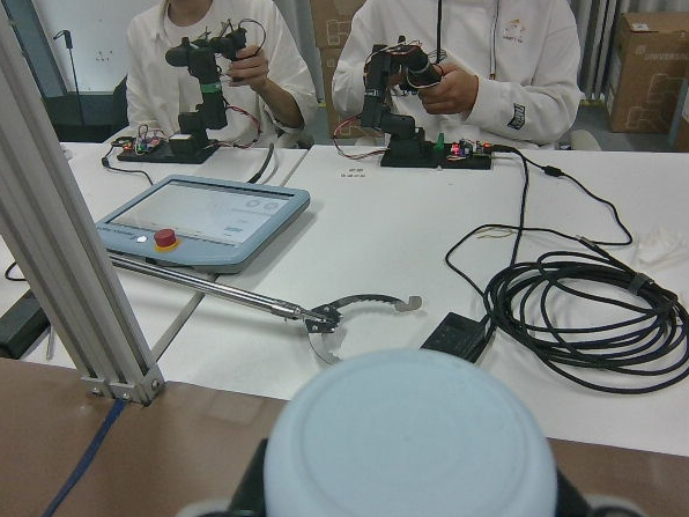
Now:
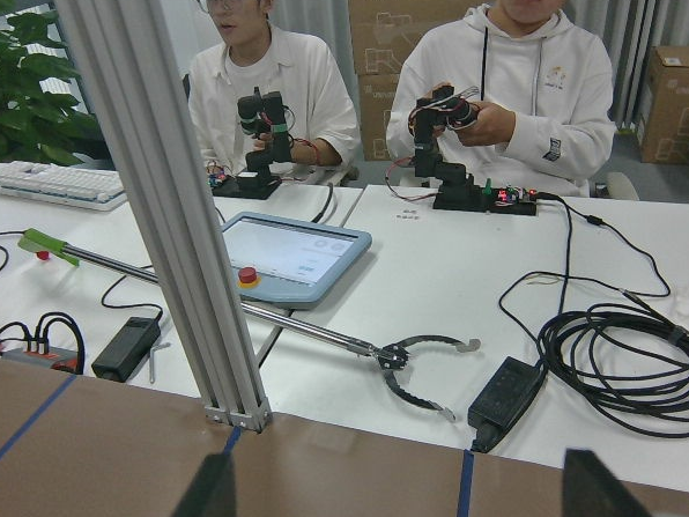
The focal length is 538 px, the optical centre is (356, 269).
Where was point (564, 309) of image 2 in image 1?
[516, 261]
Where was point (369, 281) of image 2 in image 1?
[305, 242]
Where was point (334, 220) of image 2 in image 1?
[274, 180]
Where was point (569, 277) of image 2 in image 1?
[523, 228]
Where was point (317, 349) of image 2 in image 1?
[241, 315]
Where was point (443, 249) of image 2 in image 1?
[388, 206]
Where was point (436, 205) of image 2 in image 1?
[384, 162]
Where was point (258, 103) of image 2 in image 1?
[185, 57]
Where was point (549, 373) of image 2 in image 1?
[497, 329]
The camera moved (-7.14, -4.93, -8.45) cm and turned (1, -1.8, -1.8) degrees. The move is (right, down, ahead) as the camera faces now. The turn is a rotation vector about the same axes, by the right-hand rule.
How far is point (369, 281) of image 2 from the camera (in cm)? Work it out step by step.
In image 1: (305, 242)
Lens distortion: small
Corrected for the turn = (305, 242) rotated by (-1, 1.8, 1.8) degrees = (323, 250)
Parallax in x = 323 - 369 = -46 px
Pixels from centre = 323 - 356 = -33 px
Depth = (focal length * move right - pixels from centre * move ahead) / parallax = (538 * (-7.14) - (-33) * (-8.45)) / (-46) = (-3841.32 - 278.85) / (-46) = -4120.17 / (-46) = 89.6 cm
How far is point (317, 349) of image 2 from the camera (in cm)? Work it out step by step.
In image 1: (241, 315)
Lens distortion: small
Corrected for the turn = (241, 315) rotated by (-1, 1.8, 1.8) degrees = (257, 321)
Parallax in x = 257 - 317 = -60 px
Pixels from centre = 257 - 356 = -99 px
Depth = (focal length * move right - pixels from centre * move ahead) / parallax = (538 * (-7.14) - (-99) * (-8.45)) / (-60) = (-3841.32 - 836.55) / (-60) = -4677.87 / (-60) = 78.0 cm
